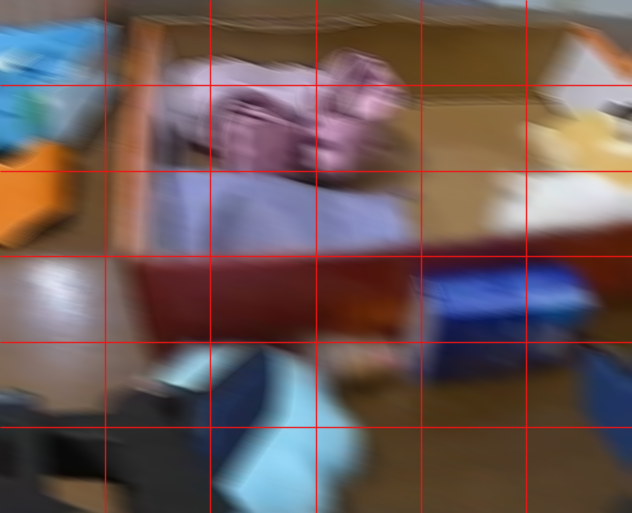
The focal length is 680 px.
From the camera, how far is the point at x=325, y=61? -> 45.8 cm
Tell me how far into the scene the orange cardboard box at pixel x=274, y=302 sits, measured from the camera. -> 29.3 cm
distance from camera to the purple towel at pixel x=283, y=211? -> 33.6 cm
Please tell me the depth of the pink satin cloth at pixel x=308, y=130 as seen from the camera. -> 38.9 cm
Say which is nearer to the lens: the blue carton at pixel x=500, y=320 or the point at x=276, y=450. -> the point at x=276, y=450
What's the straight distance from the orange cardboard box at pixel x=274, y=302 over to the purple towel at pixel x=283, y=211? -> 6.0 cm
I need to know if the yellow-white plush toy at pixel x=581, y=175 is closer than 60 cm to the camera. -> yes
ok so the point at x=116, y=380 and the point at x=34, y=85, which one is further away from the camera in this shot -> the point at x=34, y=85
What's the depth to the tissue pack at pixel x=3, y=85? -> 39.4 cm
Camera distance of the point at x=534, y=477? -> 27.8 cm
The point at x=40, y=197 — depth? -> 37.4 cm
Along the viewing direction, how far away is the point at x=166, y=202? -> 33.4 cm
